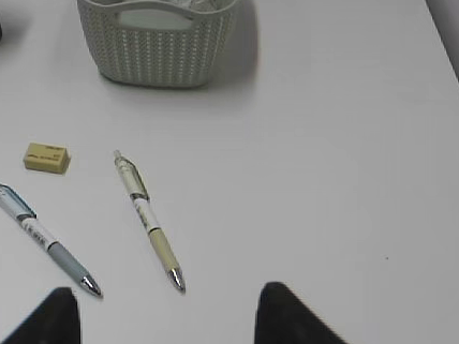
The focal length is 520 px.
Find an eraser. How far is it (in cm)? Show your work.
Location: (46, 158)
Endpoints: (25, 155), (68, 161)
Span in the image = √((68 - 25)² + (161 - 155)²) = 43 px
True span ≈ 3.6 cm
Distance = focal length × true span / span in the image = 520 × 3.6 / 43 = 43.5 cm
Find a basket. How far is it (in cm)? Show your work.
Location: (152, 49)
Endpoints: (84, 34), (230, 34)
Span in the image = 230 - 84 = 146 px
True span ≈ 13.2 cm
Distance = focal length × true span / span in the image = 520 × 13.2 / 146 = 47.0 cm
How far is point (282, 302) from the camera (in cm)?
10.7
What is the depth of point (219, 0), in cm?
56.1
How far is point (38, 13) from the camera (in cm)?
58.6
